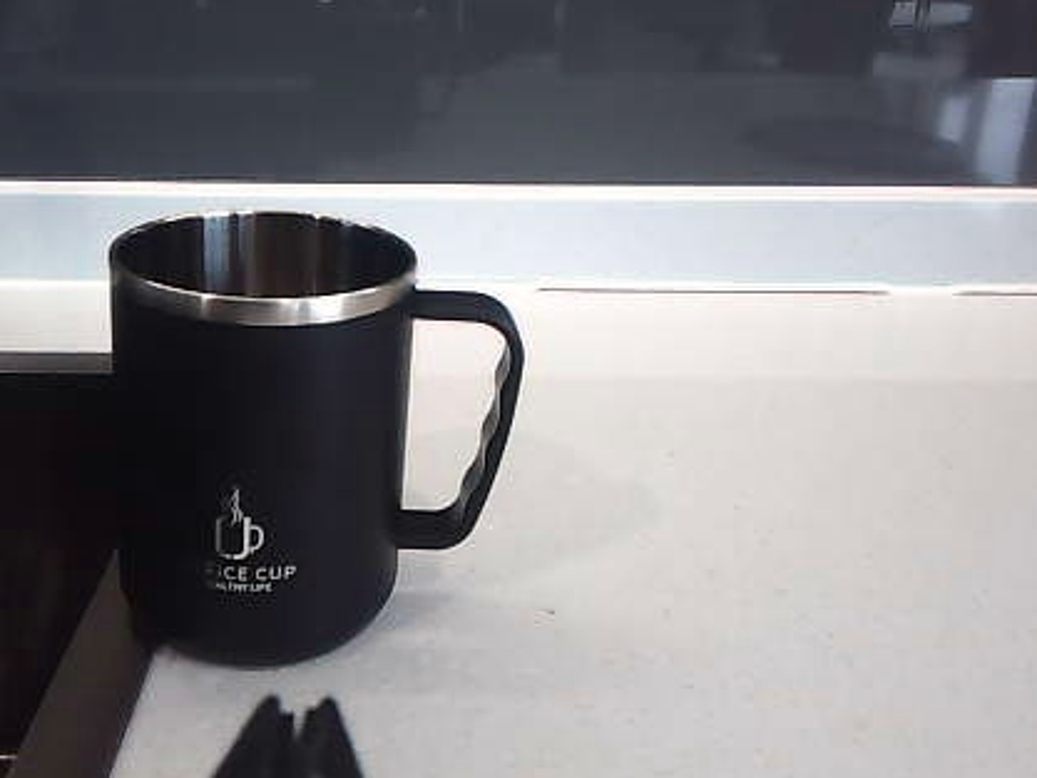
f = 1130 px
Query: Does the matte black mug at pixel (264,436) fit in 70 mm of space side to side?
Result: no
